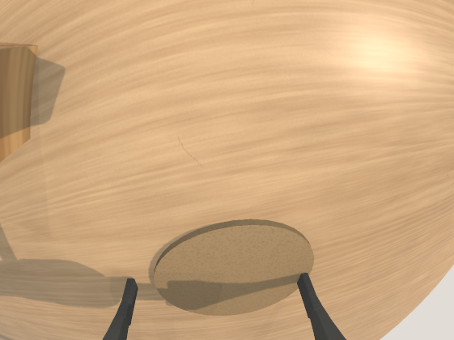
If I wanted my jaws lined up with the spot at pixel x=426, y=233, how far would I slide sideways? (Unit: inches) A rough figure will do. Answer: Close to 7 in to the right.
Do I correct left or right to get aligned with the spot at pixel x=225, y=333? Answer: The spot at pixel x=225, y=333? right.
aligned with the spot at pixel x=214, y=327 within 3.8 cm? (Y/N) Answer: N
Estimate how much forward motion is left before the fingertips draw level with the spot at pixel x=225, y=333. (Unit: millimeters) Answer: Still 9 mm.
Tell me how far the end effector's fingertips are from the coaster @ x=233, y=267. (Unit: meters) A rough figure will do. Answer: Distance is 0.02 m.
